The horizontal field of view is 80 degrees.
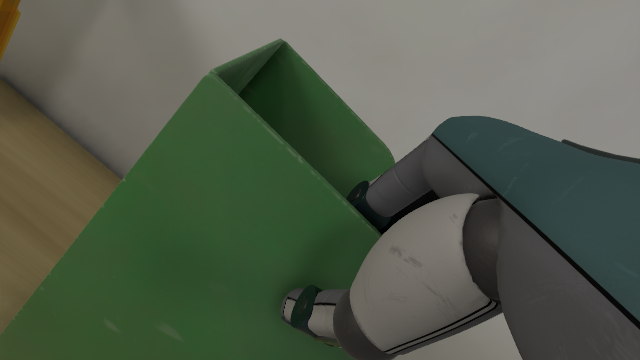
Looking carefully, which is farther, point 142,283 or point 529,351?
point 142,283

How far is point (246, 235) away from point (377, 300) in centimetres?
8.0

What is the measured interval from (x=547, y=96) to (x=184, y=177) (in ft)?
1.067

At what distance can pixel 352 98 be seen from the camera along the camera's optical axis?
0.374 metres

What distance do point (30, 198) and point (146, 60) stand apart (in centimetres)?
17.8

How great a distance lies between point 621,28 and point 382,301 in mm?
346

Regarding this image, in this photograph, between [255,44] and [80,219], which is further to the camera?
[80,219]

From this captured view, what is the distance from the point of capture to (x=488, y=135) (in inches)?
3.97

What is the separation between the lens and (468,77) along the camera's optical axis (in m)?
0.345

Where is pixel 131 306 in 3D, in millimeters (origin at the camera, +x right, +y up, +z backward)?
(-96, -64, -195)

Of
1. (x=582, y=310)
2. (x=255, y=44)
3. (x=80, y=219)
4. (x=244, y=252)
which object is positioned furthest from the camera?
(x=80, y=219)

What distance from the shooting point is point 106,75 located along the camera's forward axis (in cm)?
41.2

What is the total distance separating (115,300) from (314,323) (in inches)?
4.79

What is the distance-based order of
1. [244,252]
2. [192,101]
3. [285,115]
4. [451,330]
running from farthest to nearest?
1. [285,115]
2. [244,252]
3. [192,101]
4. [451,330]

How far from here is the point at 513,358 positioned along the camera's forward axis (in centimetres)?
48.6

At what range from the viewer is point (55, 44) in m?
0.407

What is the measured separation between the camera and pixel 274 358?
0.633 feet

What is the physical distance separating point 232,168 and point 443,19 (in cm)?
26.4

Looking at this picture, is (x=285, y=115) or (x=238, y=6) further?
(x=238, y=6)

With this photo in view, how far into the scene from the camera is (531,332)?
0.210 ft

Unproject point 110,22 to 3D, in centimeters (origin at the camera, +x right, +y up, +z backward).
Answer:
(-21.0, 15.8, -38.4)

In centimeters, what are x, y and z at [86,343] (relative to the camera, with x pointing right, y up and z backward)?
(-13.2, -9.3, -21.7)

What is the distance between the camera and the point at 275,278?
0.169 meters
